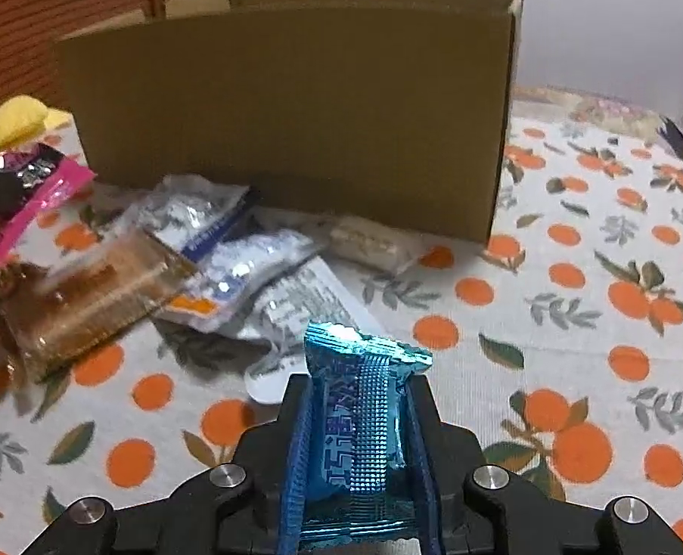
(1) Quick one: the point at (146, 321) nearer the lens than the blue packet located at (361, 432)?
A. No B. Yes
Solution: A.
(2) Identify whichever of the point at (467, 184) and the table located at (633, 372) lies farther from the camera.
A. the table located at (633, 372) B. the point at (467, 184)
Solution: B.
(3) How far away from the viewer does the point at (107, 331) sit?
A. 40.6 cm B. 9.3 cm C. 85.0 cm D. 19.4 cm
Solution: D.
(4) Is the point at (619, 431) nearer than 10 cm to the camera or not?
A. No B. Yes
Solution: A.
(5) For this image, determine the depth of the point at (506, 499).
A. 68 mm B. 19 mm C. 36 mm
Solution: A.
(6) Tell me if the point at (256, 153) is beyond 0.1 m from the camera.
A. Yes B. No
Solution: A.
